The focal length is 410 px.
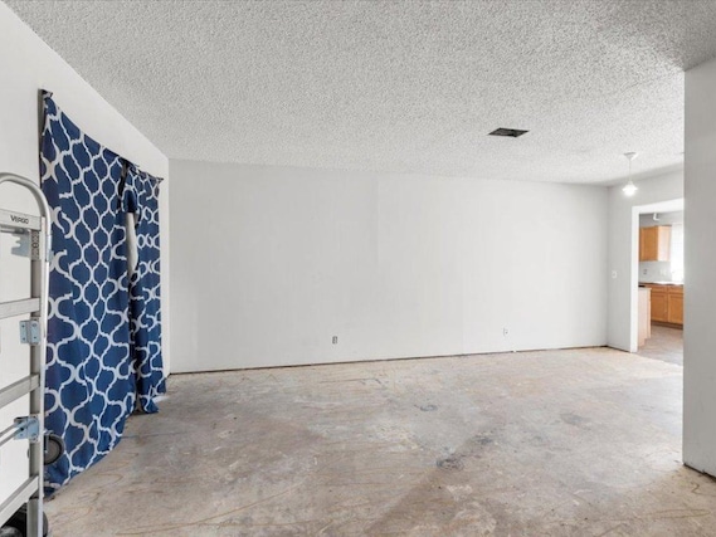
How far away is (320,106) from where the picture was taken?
3.27 m

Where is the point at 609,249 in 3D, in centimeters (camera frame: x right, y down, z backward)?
(398, -30, -636)

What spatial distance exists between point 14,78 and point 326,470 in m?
2.82

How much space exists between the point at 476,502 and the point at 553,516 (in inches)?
15.8

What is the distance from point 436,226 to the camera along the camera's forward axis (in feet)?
18.9

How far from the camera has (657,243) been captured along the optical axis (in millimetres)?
8187

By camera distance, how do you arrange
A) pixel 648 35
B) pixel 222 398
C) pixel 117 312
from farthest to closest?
pixel 222 398 > pixel 117 312 > pixel 648 35

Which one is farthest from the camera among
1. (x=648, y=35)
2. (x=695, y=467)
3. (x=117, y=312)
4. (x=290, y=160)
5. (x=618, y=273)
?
(x=618, y=273)

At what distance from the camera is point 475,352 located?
5.93 m

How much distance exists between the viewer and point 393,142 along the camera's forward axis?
422cm

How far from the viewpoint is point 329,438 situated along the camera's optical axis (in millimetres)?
3188

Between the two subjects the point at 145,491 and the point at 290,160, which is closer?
the point at 145,491

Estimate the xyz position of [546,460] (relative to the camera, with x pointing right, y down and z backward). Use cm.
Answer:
(130, 132, -278)

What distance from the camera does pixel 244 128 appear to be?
383 cm

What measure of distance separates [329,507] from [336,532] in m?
0.22

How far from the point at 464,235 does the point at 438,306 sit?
109 cm

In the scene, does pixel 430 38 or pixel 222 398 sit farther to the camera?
pixel 222 398

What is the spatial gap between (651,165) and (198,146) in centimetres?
536

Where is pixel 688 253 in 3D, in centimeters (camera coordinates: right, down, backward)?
(215, -10, -259)

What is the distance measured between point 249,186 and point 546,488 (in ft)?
14.4

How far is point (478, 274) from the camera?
5.94 metres

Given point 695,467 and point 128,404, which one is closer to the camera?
point 695,467

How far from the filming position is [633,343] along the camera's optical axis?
600cm
